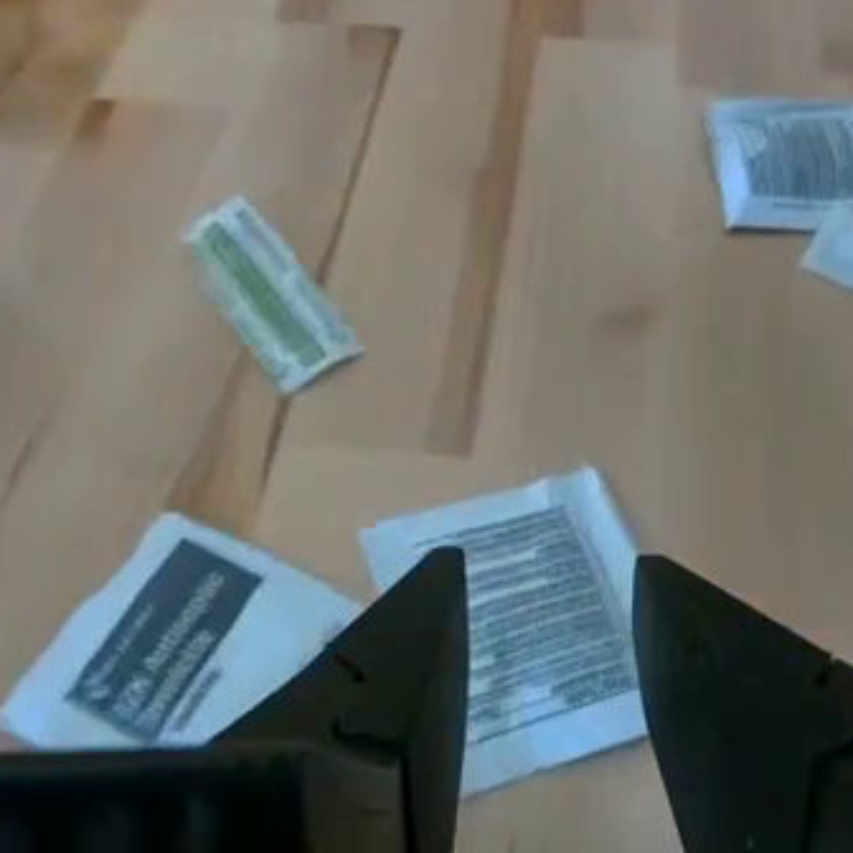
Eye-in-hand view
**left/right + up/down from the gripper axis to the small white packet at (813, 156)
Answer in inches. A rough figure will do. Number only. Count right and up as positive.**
(3, 2)

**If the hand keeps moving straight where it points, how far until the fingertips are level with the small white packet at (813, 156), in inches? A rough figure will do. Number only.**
6

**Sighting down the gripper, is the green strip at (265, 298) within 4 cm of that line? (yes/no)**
no

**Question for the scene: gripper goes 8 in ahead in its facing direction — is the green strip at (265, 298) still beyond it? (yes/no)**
no

